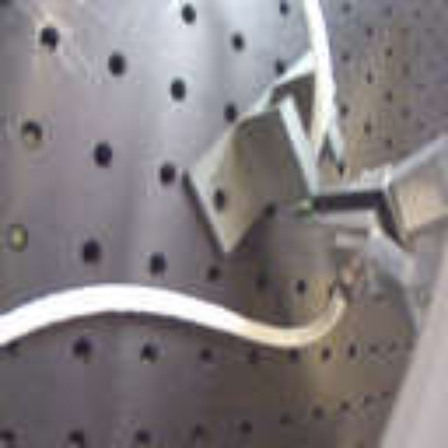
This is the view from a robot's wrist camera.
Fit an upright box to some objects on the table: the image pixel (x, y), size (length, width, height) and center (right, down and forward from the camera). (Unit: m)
- gray metal angle bracket: [267, 159], [0.077, 0.028, 0.027], [0.024, -0.025, 0.140] m

